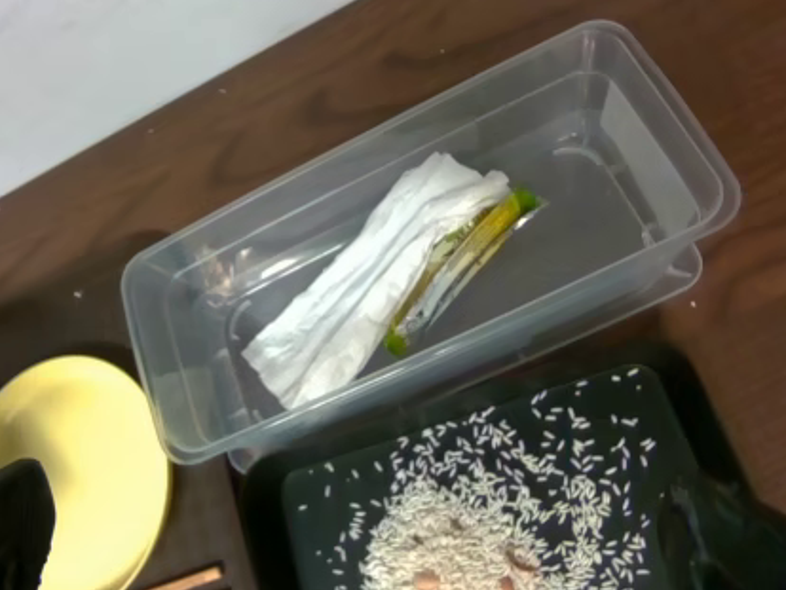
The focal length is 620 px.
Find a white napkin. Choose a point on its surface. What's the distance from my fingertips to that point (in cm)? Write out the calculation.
Where the fingertips would meet: at (346, 517), depth ≈ 9.5 cm
White napkin: at (308, 351), depth ≈ 41.0 cm
Ahead = object depth - fingertip depth = 41.0 - 9.5 = 31.5 cm
Right of the fingertips ≈ -2.6 cm
Down from the fingertips ≈ 0.5 cm
Straight-line distance = sqrt(ahead^2 + right^2 + down^2) = sqrt(31.5^2 + (-2.6)^2 + 0.5^2) = 31.6 cm
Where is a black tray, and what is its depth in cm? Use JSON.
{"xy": [291, 534], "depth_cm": 40.0}
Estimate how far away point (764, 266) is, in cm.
36.3
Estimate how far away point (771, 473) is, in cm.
33.3
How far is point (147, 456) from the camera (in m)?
0.443
